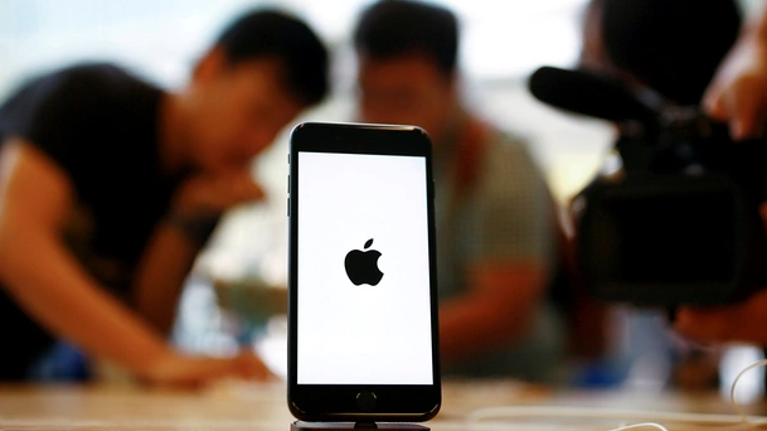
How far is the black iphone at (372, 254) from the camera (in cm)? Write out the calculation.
Opposite edges: (365, 123), (363, 421)
Actual size parallel to the image plane: about 16.2 cm
Size in the image = sqrt((365 - 363)^2 + (421 - 123)^2) = 298 px
Focal length: about 1040 px
Distance from the camera = focal length * actual size / size in the image = 1040 * 16.2 / 298 = 56.5 cm
